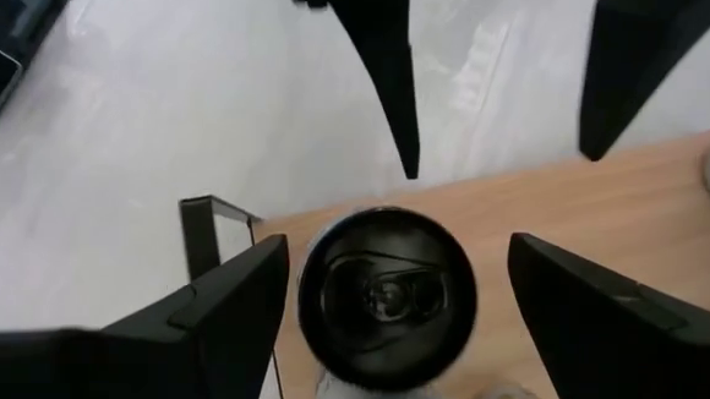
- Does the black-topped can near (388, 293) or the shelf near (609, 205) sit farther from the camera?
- Looks like the shelf.
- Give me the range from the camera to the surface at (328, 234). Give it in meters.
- Its depth is about 0.12 meters.
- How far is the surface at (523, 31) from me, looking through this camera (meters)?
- 0.36 meters, roughly.
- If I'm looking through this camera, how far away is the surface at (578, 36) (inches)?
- The surface at (578, 36) sits about 14 inches away.
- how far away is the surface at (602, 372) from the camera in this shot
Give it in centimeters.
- 7 centimeters or so.
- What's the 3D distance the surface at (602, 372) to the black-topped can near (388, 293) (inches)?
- It comes to 2 inches.
